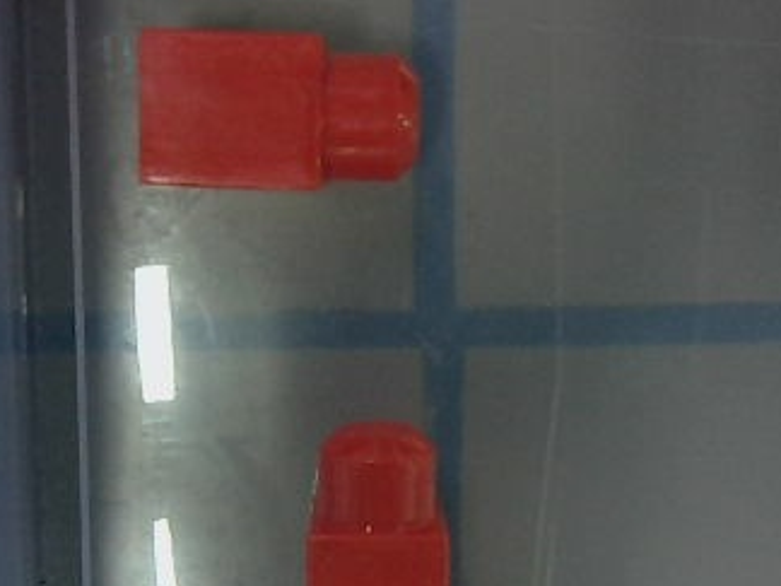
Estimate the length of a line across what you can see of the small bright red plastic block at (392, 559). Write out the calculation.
Real size ≈ 3.1 cm
Opposite edges: (307, 559), (449, 559)
Size in the image = 449 − 307 = 142 px
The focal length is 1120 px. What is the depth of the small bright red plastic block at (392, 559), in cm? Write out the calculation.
Depth = focal length × real size / size in the image = 1120 × 3.1 / 142 = 24.5 cm
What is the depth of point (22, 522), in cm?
27.5
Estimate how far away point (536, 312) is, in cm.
26.9
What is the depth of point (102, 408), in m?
0.273
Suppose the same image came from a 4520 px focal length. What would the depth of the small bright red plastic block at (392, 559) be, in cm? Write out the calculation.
Depth = focal length × real size / size in the image = 4520 × 3.1 / 142 = 98.7 cm
